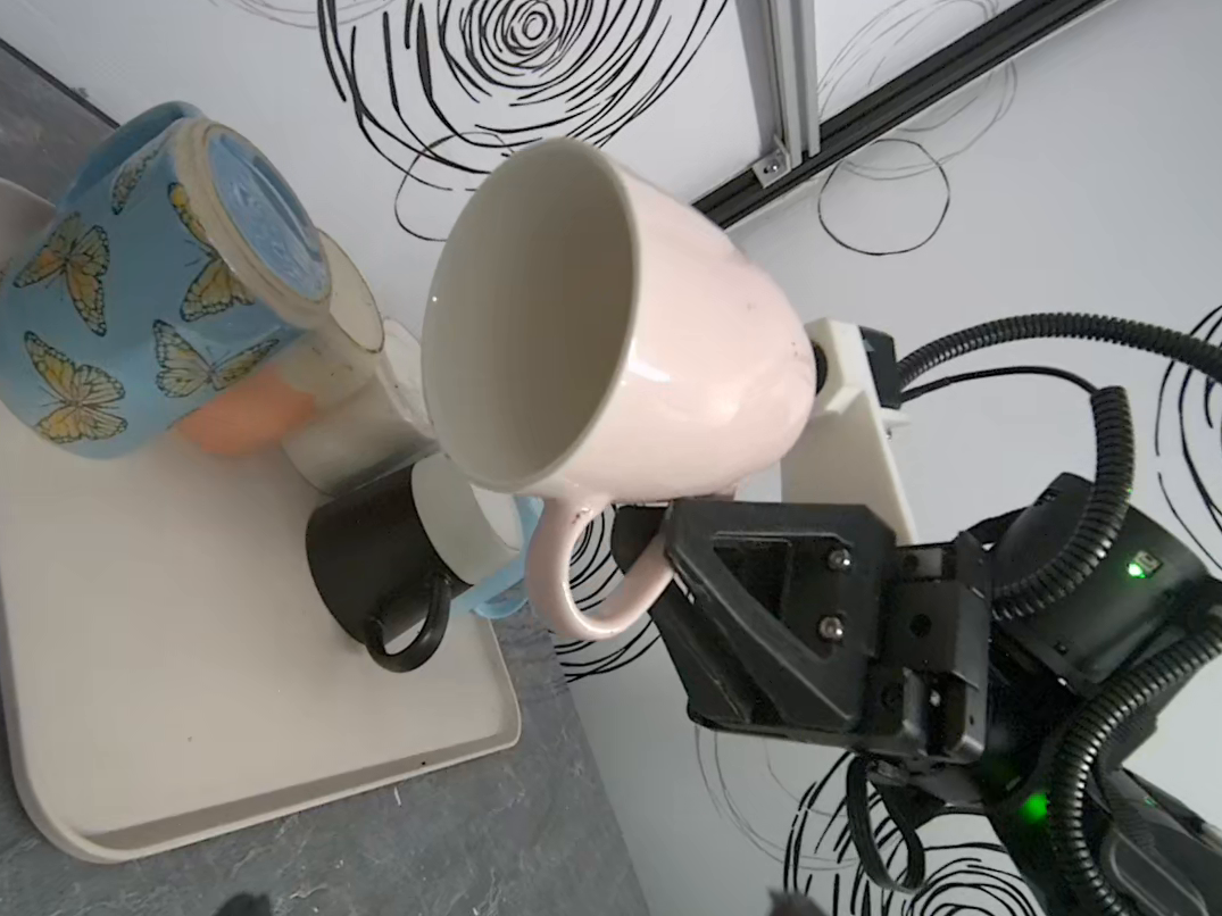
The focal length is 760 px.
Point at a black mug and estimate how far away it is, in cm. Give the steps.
Pixel: (418, 538)
Opposite edges: (357, 488), (458, 597)
Size in pixels = √((458 − 357)² + (597 − 488)²) = 149 px
Physical size ≈ 8.1 cm
Distance = focal length × physical size ÷ size in pixels = 760 × 8.1 ÷ 149 = 41.3 cm
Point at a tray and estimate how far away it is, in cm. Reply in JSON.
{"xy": [199, 713], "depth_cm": 31.4}
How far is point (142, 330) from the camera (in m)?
0.277
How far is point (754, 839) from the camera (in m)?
0.703
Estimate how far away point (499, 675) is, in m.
0.580
